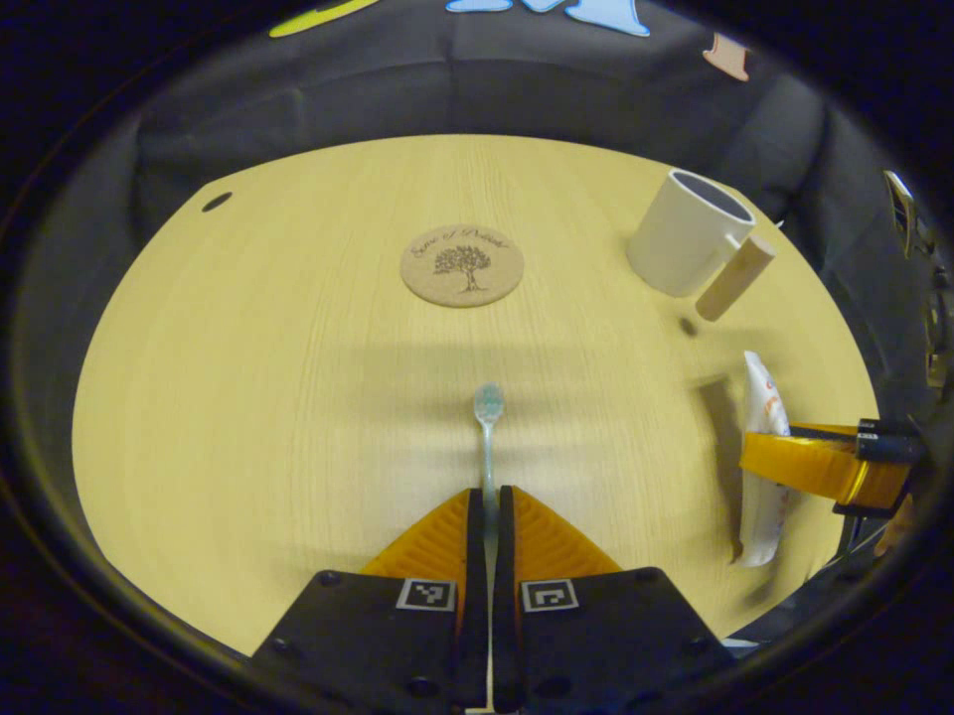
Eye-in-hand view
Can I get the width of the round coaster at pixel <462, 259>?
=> The breadth of the round coaster at pixel <462, 259> is about 9.4cm.
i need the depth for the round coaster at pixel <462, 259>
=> The round coaster at pixel <462, 259> is at a depth of 23.1cm.
